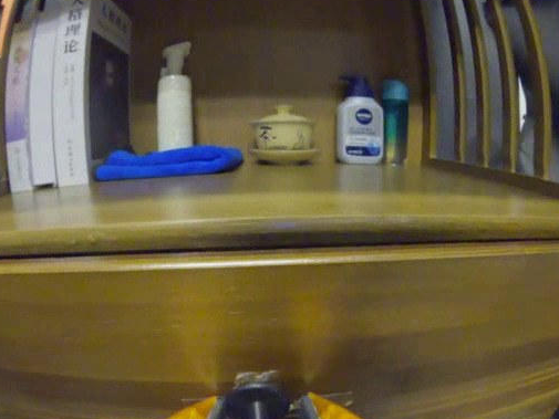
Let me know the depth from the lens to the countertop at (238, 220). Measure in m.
The countertop at (238, 220) lies at roughly 0.142 meters from the camera.
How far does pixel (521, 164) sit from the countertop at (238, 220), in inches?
The countertop at (238, 220) and pixel (521, 164) are 12.0 inches apart.
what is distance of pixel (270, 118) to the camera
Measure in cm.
The z-distance from the camera to pixel (270, 118) is 40.5 centimeters.
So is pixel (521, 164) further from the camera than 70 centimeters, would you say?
Nope.
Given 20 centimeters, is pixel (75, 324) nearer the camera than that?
Yep.
